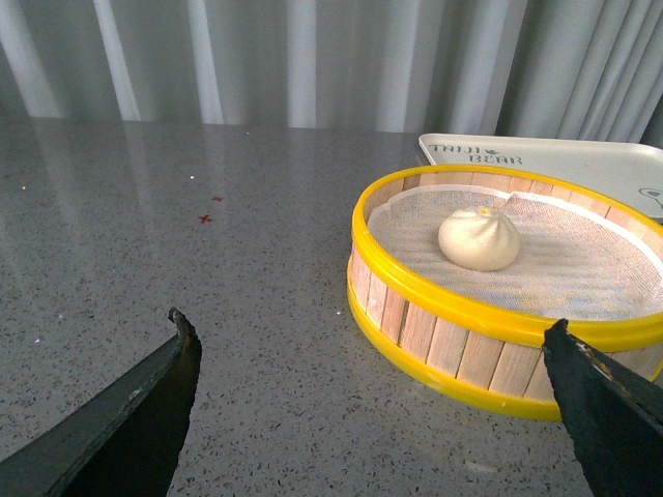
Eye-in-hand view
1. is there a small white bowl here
no
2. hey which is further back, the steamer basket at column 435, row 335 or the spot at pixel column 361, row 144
the spot at pixel column 361, row 144
